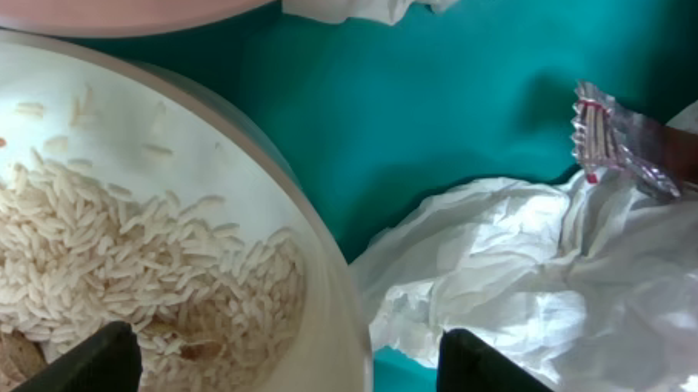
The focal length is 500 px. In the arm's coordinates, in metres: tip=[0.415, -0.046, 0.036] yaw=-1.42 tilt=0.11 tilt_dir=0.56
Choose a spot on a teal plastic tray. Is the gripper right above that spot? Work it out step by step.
Teal plastic tray: pixel (417, 106)
Where the gripper would land: (291, 270)
Gap right in the image ≈ 0.028 m
Gap up in the image ≈ 0.039 m
Image right, in the arm's axes = (cos(yaw), sin(yaw)) = (cos(-1.42), sin(-1.42)) = (0.150, -0.989)
Image up, in the arm's axes = (-sin(yaw), cos(yaw)) = (0.989, 0.150)
Move = gap right * image right + gap up * image up = 0.028 * (0.150, -0.989) + 0.039 * (0.989, 0.150) = (0.043, -0.022) m
Target = tip + move = (0.415, -0.046) + (0.043, -0.022) = (0.458, -0.068) m
Distance to move = sqrt(0.043^2 + (-0.022)^2) = 0.048 m
Lined up (within 0.02 m)? 0.048 >= 0.02, so no
